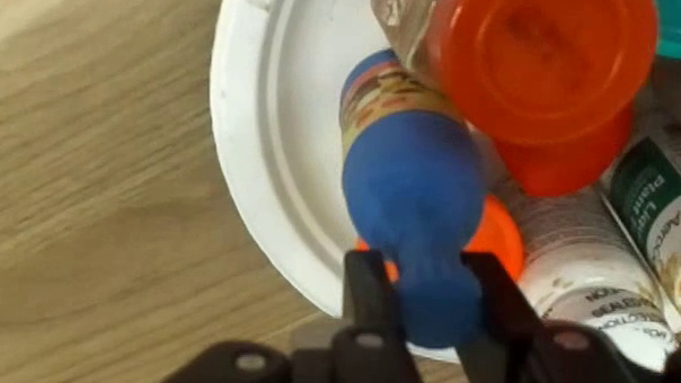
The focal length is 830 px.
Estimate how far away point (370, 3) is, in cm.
27.1
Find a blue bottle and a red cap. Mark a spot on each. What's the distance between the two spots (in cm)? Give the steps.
Blue bottle: pixel (413, 187), depth ≈ 17.7 cm
Red cap: pixel (544, 16), depth ≈ 16.8 cm
Gap across the image ≈ 4.3 cm
Depth gap = 17.7 - 16.8 = 0.9 cm
Distance = sqrt(gap across the image^2 + depth gap^2) = sqrt(4.3^2 + 0.9^2) = 4.4 cm
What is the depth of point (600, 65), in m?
0.169
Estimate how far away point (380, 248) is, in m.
0.175
